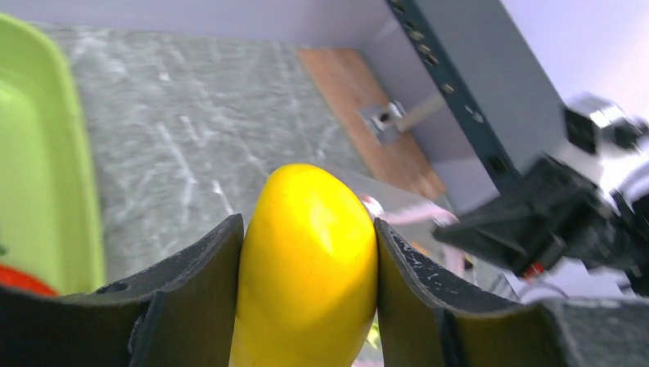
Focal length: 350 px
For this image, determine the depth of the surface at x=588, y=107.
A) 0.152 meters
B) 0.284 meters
B) 0.284 meters
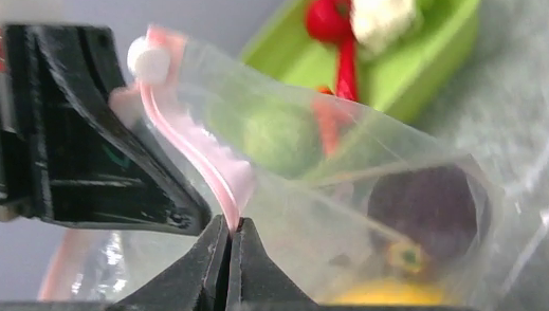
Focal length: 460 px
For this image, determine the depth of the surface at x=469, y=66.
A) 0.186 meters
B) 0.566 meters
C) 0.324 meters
B) 0.566 meters
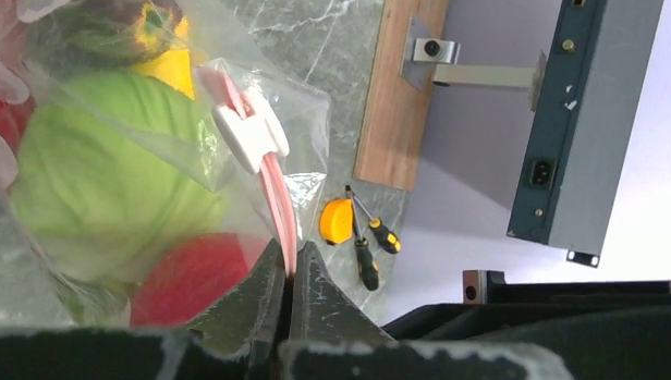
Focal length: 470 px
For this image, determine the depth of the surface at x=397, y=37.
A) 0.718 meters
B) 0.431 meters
A) 0.718 meters
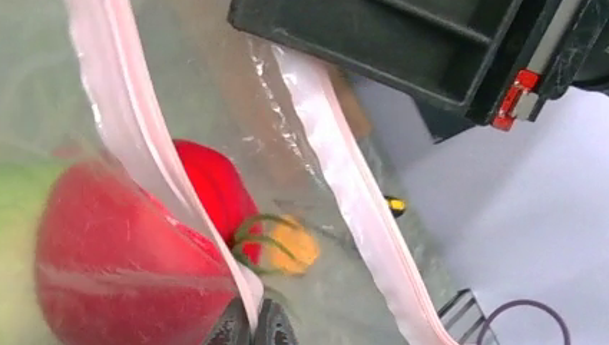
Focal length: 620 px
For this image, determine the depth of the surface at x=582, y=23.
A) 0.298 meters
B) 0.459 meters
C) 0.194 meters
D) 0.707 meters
C) 0.194 meters
